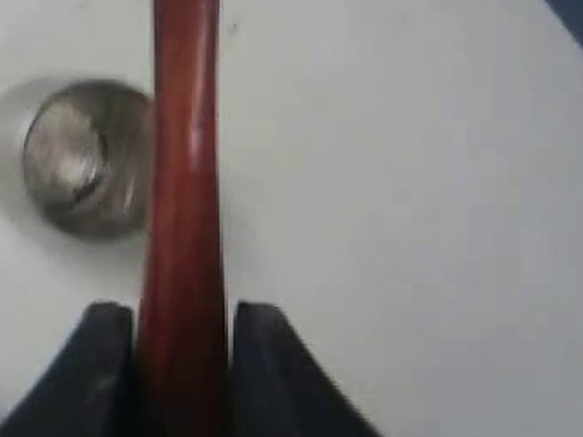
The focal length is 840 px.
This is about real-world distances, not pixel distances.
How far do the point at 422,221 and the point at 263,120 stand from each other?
0.124m

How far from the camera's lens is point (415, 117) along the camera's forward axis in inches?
19.61

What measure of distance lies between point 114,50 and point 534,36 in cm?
28.5

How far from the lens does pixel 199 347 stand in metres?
0.102

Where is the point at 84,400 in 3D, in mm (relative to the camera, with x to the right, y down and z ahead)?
(-22, 19, 89)

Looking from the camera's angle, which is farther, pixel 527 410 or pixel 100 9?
pixel 527 410

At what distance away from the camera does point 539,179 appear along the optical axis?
0.559 m

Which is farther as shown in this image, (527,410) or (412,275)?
(527,410)

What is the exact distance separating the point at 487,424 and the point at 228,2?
0.305 m

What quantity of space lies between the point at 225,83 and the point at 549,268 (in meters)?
0.263

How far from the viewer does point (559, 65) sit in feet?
1.842

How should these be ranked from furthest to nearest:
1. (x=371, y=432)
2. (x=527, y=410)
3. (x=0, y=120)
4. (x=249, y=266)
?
(x=527, y=410) > (x=249, y=266) > (x=0, y=120) > (x=371, y=432)

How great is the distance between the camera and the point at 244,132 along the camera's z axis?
43.4 cm

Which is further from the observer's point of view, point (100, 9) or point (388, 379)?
point (388, 379)

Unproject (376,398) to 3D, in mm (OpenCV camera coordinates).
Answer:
(47, 101, 499)

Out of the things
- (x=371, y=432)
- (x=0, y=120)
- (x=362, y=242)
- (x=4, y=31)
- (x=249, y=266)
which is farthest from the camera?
(x=362, y=242)

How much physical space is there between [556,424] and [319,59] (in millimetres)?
293

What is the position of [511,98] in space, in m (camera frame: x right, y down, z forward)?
(0.135, -0.075, 0.540)

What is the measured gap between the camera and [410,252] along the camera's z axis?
50.4 centimetres

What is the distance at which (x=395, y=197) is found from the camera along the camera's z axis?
1.622 feet

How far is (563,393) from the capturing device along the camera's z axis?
587mm

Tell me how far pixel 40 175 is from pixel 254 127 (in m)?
0.125

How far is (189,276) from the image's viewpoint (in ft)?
0.331
